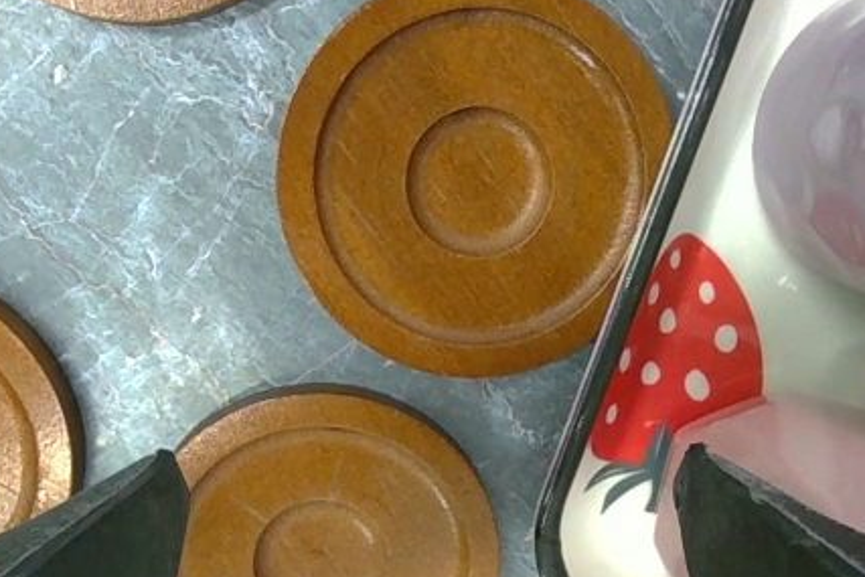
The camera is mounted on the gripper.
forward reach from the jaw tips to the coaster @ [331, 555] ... 5 cm.
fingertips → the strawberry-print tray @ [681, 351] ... 14 cm.
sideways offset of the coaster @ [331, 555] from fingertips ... 3 cm to the left.
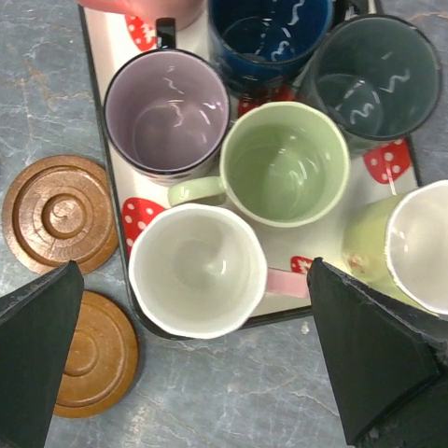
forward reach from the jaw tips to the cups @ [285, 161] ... 19 cm.
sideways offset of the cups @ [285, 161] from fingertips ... 8 cm to the right.
